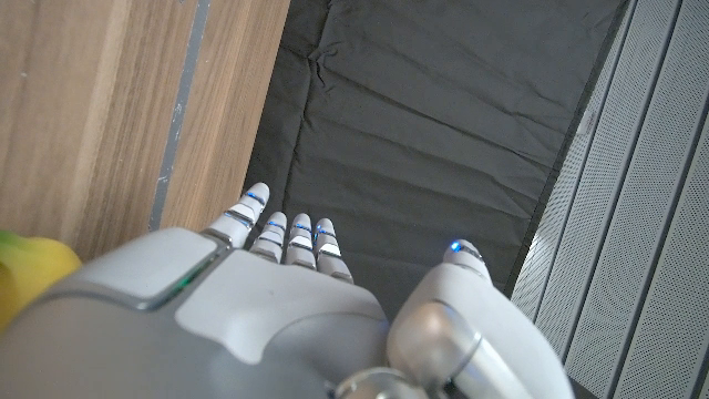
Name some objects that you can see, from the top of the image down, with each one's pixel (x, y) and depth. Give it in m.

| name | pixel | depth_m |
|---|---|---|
| black fabric sheet | [415, 128] | 0.651 |
| gray perforated metal panel | [612, 147] | 1.271 |
| gray perforated metal panel | [530, 285] | 1.501 |

